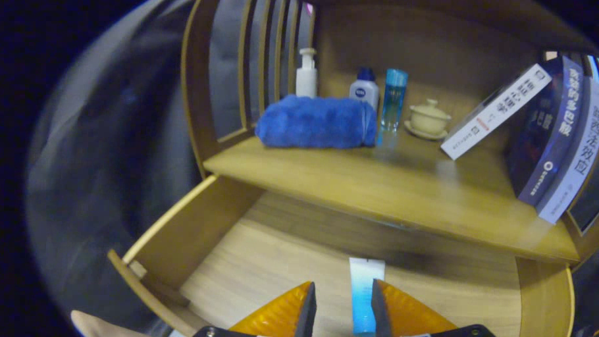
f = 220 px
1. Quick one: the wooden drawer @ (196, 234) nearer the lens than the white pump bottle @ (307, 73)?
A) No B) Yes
B
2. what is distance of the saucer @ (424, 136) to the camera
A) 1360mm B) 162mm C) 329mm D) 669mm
C
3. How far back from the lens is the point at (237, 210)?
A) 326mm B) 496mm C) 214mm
A
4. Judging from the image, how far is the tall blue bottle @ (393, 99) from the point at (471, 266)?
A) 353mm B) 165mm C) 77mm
A
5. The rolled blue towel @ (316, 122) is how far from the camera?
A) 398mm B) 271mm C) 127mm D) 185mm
B
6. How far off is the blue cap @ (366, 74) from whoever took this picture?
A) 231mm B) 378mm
B
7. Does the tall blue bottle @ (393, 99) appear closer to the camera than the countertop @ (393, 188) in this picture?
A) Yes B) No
B
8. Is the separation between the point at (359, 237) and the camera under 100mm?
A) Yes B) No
B
